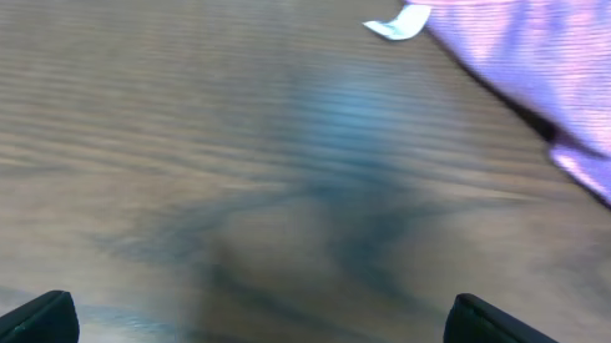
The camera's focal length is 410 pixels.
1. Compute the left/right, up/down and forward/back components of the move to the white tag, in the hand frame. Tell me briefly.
0.089 m right, 0.040 m up and 0.194 m forward in the gripper frame.
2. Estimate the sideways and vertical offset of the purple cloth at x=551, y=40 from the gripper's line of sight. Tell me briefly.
0.156 m right and 0.041 m up should do it.
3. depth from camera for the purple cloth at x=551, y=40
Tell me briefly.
It's about 0.212 m away.
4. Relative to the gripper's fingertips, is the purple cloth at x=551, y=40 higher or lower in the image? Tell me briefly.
The purple cloth at x=551, y=40 is higher in the image.
